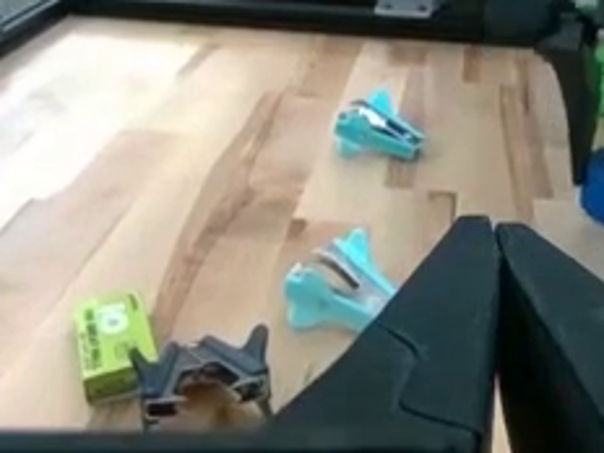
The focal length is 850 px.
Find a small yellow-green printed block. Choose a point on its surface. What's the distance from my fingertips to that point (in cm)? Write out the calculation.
Where the fingertips would meet: at (494, 257), depth ≈ 11.0 cm
Small yellow-green printed block: at (110, 321), depth ≈ 34.8 cm
Ahead = object depth - fingertip depth = 34.8 - 11.0 = 23.8 cm
Right of the fingertips ≈ -13.7 cm
Down from the fingertips ≈ 6.8 cm
Distance = √(ahead² + right² + down²) = √(23.8² + (-13.7)² + 6.8²) = 28.3 cm
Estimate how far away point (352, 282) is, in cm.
39.9
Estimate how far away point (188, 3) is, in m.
0.79
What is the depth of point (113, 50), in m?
0.69
